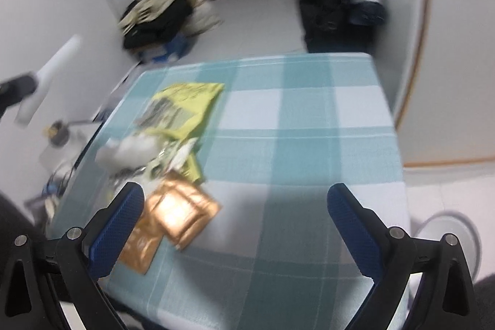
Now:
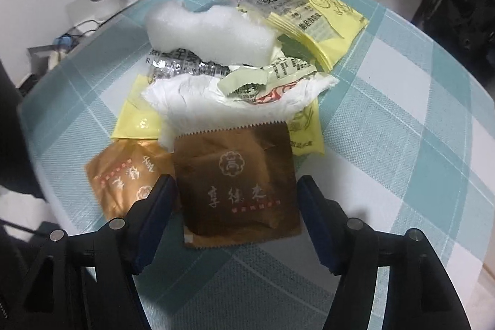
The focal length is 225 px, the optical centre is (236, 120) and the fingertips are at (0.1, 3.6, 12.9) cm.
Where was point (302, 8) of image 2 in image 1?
[171, 109]
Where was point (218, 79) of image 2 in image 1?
[142, 174]
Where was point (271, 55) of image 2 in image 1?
[162, 146]
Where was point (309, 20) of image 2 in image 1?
[173, 117]
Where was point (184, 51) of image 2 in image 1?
[124, 169]
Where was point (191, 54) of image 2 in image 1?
[127, 169]
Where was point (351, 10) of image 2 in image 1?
[207, 85]
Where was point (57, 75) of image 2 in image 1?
[59, 219]
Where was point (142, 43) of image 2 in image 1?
[103, 173]
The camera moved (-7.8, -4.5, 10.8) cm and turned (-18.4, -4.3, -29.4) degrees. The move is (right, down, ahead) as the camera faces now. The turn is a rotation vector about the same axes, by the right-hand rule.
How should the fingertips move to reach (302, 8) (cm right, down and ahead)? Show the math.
Match in image 1: (171, 109)
Lens distortion: too large to triangulate
Depth ≈ 15.5 cm
Right of the camera ≈ 5.2 cm
Down from the camera ≈ -8.8 cm
From the fingertips = (right, down, depth) − fingertips = (5.2, -8.8, 15.5) − (0.1, 3.6, 12.9) = (5.1, -12.4, 2.6) cm
Between the fingers? no
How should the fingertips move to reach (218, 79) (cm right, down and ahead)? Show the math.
Match in image 1: (142, 174)
Lens distortion: too large to triangulate
Depth ≈ 13.8 cm
Right of the camera = (x − centre x) × depth / focal length = (218 − 236) × 13.8 / 225 = -1.1 cm
Down from the camera = (y − centre y) × depth / focal length = (79 − 120) × 13.8 / 225 = -2.5 cm
From the fingertips = (right, down, depth) − fingertips = (-1.1, -2.5, 13.8) − (0.1, 3.6, 12.9) = (-1.2, -6.1, 0.9) cm
Between the fingers? no
